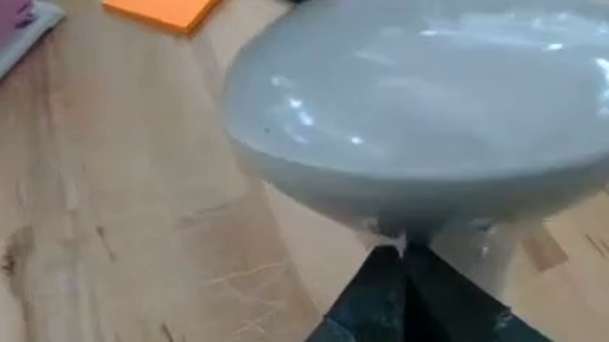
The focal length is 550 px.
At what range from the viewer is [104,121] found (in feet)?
1.136

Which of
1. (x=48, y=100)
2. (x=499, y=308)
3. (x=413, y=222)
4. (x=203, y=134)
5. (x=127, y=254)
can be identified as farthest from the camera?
(x=48, y=100)

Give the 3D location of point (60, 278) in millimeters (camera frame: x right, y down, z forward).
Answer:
(-120, 53, 281)

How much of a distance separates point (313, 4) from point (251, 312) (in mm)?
161

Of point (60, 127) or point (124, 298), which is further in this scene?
point (60, 127)

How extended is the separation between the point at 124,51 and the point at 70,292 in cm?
17.7

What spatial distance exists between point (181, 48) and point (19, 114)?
4.26 inches

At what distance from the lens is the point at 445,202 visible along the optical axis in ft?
0.342

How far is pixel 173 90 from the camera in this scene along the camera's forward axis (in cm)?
35.7

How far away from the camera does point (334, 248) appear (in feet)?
0.905

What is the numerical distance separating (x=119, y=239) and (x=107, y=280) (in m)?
0.023

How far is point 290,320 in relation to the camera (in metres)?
0.254

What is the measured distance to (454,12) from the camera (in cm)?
13.7

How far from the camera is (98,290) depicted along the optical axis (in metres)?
0.275

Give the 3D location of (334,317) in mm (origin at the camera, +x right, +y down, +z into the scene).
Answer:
(4, 20, 74)

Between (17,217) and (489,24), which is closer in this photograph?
(489,24)

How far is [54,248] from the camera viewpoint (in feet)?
0.958

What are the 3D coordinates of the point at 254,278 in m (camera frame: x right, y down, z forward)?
(-0.024, 0.052, 0.270)

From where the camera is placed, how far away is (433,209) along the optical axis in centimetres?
10.6

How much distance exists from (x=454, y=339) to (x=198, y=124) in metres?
0.286

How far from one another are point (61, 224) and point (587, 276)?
0.883 feet

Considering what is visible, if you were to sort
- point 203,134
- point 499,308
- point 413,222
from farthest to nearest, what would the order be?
point 203,134 → point 413,222 → point 499,308

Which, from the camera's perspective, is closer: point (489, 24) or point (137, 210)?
point (489, 24)
